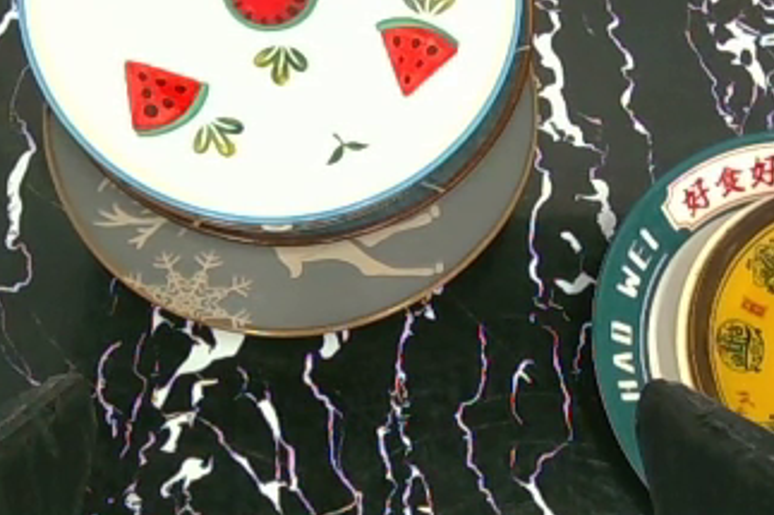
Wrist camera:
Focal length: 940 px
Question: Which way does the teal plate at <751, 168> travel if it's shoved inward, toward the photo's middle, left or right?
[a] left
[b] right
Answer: a

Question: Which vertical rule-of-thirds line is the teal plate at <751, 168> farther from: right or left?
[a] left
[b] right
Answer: a

